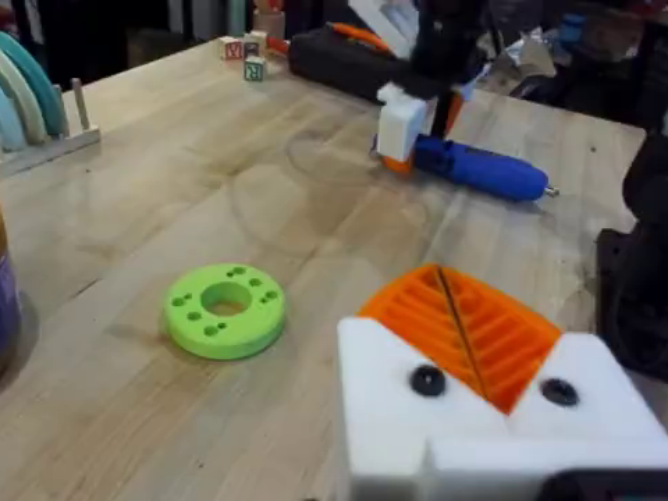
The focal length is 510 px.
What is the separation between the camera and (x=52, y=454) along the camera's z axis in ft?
0.928

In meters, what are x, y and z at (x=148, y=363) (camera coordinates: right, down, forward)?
(-0.127, 0.078, 0.342)

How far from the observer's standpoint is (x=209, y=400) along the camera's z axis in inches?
12.81

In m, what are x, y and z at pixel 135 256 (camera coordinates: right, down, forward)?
(-0.171, 0.005, 0.431)

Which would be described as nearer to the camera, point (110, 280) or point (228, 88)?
point (110, 280)

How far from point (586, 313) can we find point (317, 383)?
253 mm

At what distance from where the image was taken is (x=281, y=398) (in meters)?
0.334

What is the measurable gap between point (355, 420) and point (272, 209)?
43.0 centimetres

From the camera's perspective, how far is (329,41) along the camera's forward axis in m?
0.823

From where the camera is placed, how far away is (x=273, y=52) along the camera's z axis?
92.8 centimetres

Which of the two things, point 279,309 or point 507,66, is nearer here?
point 279,309

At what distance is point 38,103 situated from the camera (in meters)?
0.501

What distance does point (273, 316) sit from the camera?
0.366 meters

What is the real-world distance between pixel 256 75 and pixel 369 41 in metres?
0.188

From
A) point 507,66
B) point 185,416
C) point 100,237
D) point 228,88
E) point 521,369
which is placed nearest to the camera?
point 521,369

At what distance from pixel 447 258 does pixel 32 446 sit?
0.364m

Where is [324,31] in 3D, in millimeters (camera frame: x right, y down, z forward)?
(-16, -370, 861)

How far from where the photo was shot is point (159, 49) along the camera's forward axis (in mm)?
2147

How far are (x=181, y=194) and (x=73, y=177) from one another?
11.5 centimetres

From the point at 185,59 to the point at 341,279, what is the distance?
600 mm

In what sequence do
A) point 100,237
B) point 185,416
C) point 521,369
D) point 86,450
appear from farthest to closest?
point 100,237 > point 185,416 > point 86,450 > point 521,369

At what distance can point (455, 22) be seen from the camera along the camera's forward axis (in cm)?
48.1

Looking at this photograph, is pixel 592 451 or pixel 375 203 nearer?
pixel 592 451
